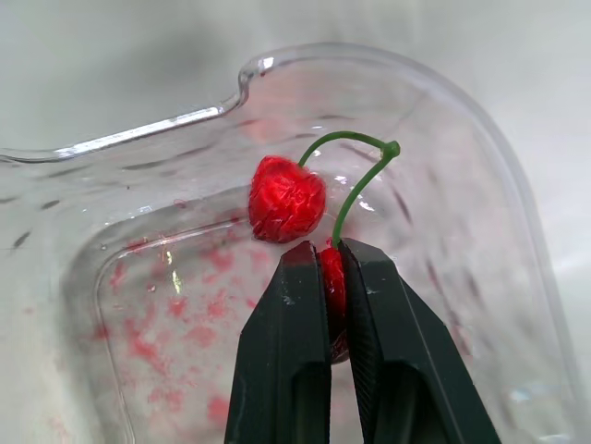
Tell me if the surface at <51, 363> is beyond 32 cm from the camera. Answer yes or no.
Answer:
no
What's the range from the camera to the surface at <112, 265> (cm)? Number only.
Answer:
14.0
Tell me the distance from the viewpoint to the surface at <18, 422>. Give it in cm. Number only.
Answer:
13.8
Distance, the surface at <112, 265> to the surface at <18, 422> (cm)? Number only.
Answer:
6.9
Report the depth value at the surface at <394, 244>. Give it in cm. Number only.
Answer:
13.9
